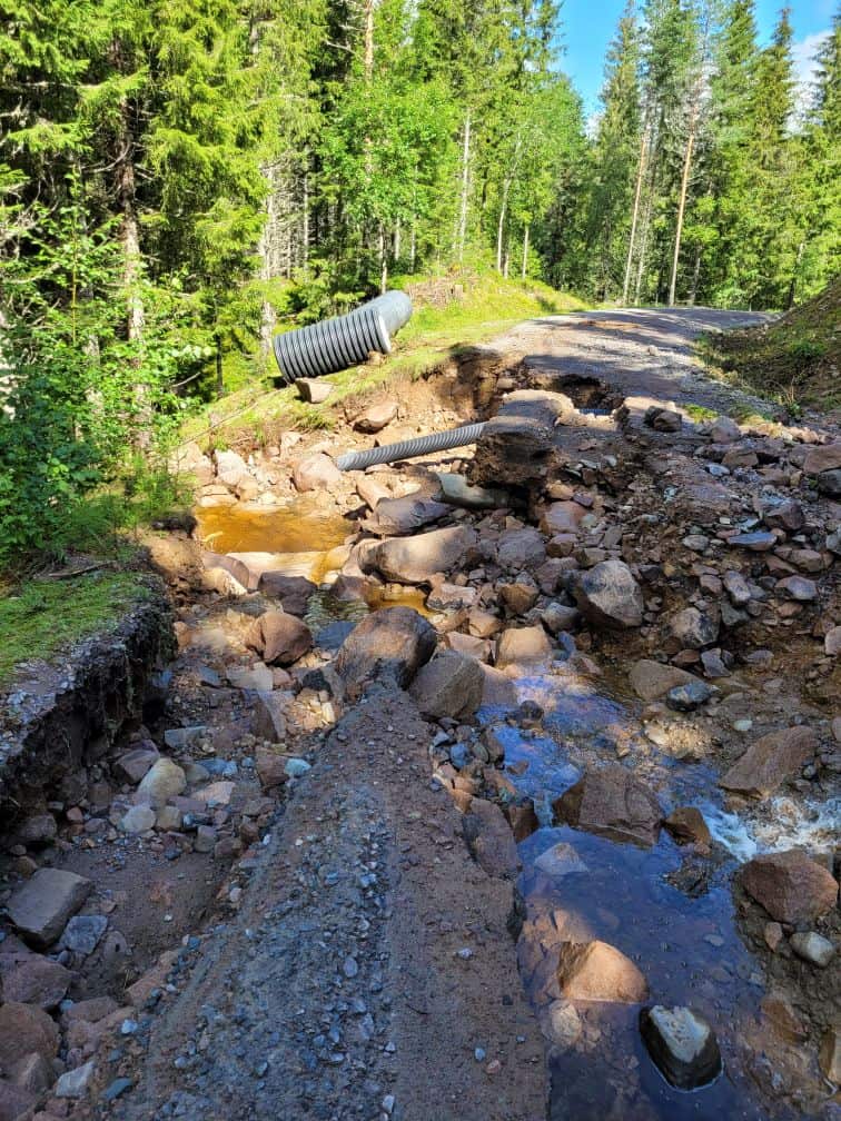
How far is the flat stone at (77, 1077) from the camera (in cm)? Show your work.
Edge pixels: (54, 1092), (94, 1072)
Physical size: about 15.6 cm
Apparent size = sqrt((94 - 54)^2 + (1092 - 1072)^2) = 45 px
Focal length: about 690 px
Depth = focal length * physical size / apparent size = 690 * 15.6 / 45 = 239.2 cm
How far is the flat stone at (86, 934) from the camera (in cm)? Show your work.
Edge pixels: (98, 914), (76, 958)
Physical size: about 23.4 cm
Apparent size = sqrt((98 - 76)^2 + (958 - 914)^2) = 49 px
Depth = focal length * physical size / apparent size = 690 * 23.4 / 49 = 329.5 cm
